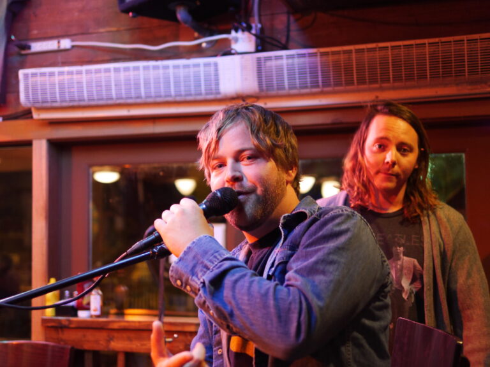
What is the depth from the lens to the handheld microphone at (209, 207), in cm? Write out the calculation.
Opposite edges: (122, 256), (238, 198)
True size across the view ≈ 23.4 cm
Size in the image = √((238 - 122)² + (256 - 198)²) = 130 px
Focal length ≈ 710 px
Depth = focal length × true size / size in the image = 710 × 23.4 / 130 = 127.8 cm
